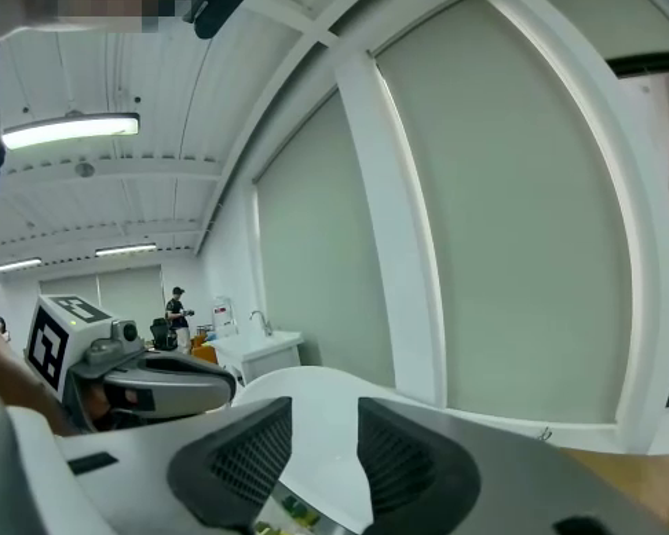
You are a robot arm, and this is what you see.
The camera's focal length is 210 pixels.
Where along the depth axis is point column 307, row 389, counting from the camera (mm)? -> 1043 millimeters
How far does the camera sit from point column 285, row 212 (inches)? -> 68.0 inches
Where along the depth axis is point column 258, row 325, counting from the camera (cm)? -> 179.0 centimeters
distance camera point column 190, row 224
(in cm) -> 327.9 centimeters
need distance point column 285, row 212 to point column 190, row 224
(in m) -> 2.669 meters
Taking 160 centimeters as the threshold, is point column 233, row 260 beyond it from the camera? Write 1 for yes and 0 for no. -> 1
